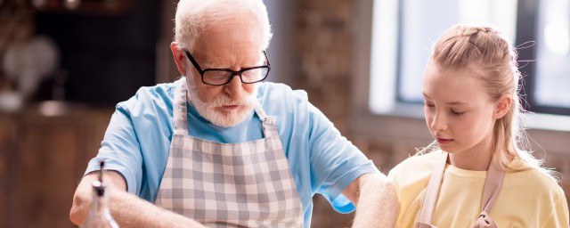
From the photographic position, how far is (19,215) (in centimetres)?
472

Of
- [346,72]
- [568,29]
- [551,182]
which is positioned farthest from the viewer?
[346,72]

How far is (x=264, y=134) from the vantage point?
80.2 inches

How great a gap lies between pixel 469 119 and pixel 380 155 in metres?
2.64

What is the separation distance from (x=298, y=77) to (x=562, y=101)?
1.49m

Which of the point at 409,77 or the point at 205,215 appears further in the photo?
the point at 409,77

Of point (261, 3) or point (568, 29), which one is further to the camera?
point (568, 29)

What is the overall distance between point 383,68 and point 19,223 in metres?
2.23

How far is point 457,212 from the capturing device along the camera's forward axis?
5.89 feet

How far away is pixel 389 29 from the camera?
4.46 m

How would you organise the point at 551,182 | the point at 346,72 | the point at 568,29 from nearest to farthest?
1. the point at 551,182
2. the point at 568,29
3. the point at 346,72

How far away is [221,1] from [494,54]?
2.00ft

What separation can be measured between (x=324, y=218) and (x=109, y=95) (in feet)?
5.57

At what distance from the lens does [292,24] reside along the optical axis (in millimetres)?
4672

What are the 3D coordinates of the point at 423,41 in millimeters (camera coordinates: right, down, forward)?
(741, -389, 4453)

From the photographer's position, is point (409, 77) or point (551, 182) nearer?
point (551, 182)

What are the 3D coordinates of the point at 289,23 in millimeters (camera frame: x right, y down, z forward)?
(22, -505, 4648)

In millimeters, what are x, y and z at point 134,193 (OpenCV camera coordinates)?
(-340, 179, 1872)

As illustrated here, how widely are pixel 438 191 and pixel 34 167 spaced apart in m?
3.35

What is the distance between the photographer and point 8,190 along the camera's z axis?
4.67 metres

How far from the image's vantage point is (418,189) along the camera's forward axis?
6.16 feet

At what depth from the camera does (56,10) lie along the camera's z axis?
17.0 feet

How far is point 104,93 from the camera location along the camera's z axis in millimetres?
5387
